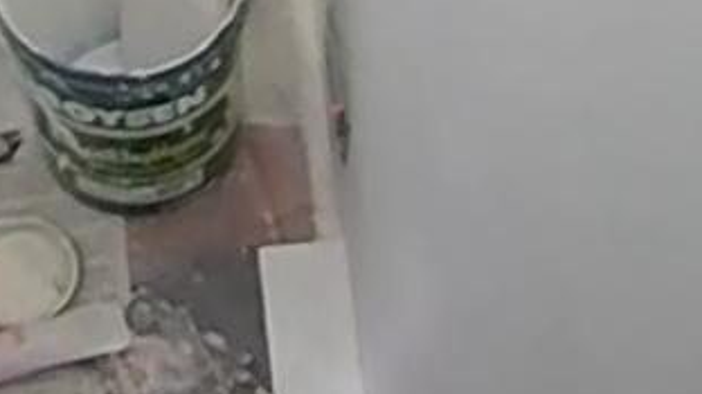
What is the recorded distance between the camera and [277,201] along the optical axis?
1.117 metres

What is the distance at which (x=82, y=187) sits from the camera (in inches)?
41.71

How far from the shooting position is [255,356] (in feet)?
3.449

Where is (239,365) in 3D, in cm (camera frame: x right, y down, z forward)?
(-8.6, 13.0, 103.6)

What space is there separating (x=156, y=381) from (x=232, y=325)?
0.082m

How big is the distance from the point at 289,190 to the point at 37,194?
20.9 cm

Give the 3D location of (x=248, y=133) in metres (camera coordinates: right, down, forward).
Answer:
(-0.088, -0.054, 1.156)

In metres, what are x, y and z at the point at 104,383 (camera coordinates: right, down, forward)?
(-0.189, 0.143, 1.020)

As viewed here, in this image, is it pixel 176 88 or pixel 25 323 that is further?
pixel 25 323

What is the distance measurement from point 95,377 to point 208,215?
0.167 metres

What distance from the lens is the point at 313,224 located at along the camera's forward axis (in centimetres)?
111.6

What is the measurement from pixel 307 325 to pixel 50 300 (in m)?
0.202

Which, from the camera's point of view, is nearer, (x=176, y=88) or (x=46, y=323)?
(x=176, y=88)

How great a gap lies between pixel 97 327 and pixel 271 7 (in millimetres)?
349

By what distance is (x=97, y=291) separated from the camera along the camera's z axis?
1.047 m

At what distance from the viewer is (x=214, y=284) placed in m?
1.086

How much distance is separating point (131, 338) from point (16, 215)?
0.150 m

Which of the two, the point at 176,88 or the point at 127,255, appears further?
the point at 127,255

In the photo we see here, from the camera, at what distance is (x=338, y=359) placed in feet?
3.437

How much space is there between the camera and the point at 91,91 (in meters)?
0.909

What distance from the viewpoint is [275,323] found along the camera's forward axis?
3.501 ft
